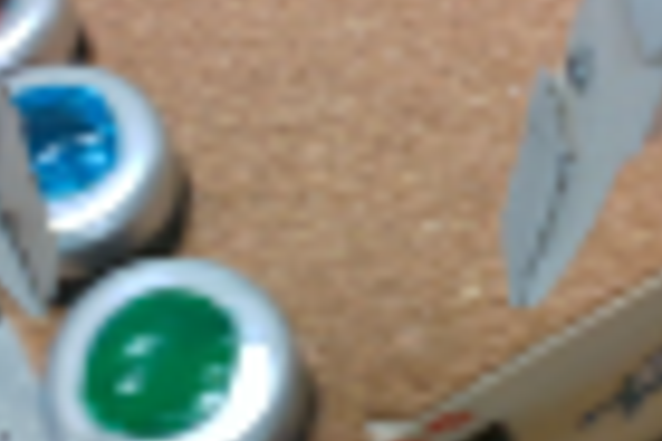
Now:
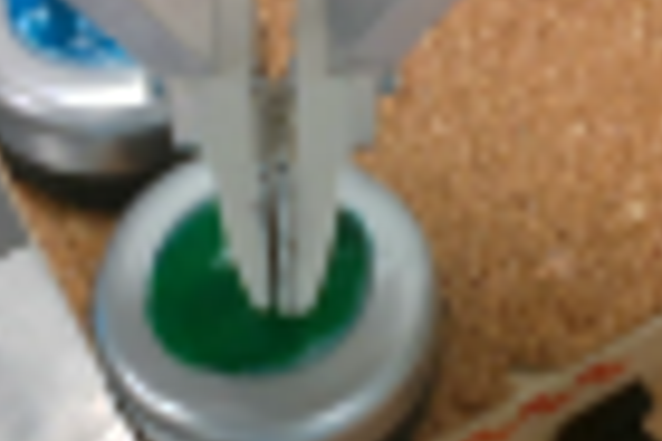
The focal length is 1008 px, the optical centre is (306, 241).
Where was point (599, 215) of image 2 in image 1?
[444, 295]
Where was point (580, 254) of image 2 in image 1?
[427, 328]
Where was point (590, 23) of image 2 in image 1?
[450, 138]
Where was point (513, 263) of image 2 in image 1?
[378, 337]
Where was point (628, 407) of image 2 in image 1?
out of view
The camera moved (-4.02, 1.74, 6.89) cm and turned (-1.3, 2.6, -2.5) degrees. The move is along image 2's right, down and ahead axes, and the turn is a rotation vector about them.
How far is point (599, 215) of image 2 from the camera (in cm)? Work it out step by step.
In image 1: (444, 295)
Lens distortion: small
Corrected for the turn = (444, 295) rotated by (1.3, -2.6, 2.5) degrees = (396, 277)
Parallax in x = 396 - 599 = -203 px
Pixels from centre = 396 - 306 = 90 px
Depth = (focal length * move right - pixels from centre * move ahead) / parallax = (1008 * (-4.02) - 90 * 6.89) / (-203) = (-4052.16 - 620.1) / (-203) = -4672.26 / (-203) = 23.0 cm
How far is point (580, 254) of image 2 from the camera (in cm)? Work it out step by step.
In image 1: (427, 328)
Lens distortion: small
Corrected for the turn = (427, 328) rotated by (1.3, -2.6, 2.5) degrees = (377, 309)
Parallax in x = 377 - 580 = -203 px
Pixels from centre = 377 - 306 = 71 px
Depth = (focal length * move right - pixels from centre * move ahead) / parallax = (1008 * (-4.02) - 71 * 6.89) / (-203) = (-4052.16 - 489.19) / (-203) = -4541.35 / (-203) = 22.4 cm
